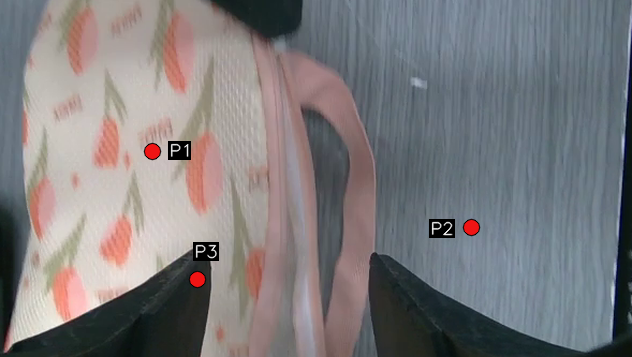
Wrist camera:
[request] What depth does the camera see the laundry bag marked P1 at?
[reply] Approximately 0.189 meters.
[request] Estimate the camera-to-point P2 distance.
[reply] Approximately 0.231 meters.
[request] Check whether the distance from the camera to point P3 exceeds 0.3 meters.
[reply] No.
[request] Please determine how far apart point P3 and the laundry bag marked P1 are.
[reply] Approximately 0.082 meters.
